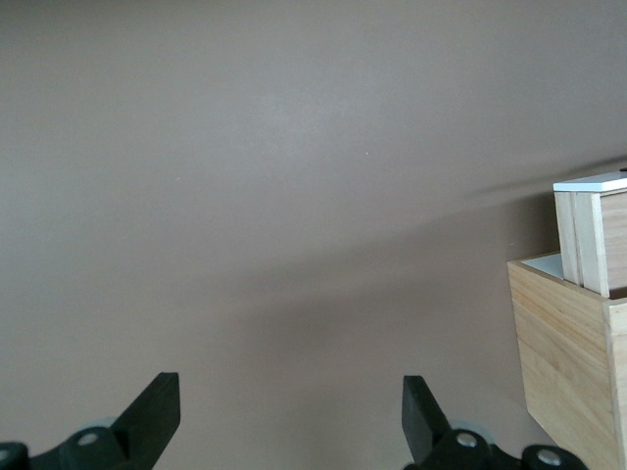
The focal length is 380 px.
the box seen at (591, 205) offset left or right of the fingertips (millimetres; use signs: + is right):
+297
fingertip approach offset of the box seen at (591, 205) (millimetres):
237
the box seen at (591, 205) vertical alignment error from the tool axis, hand camera (millimetres; use signs: + is down):
-77
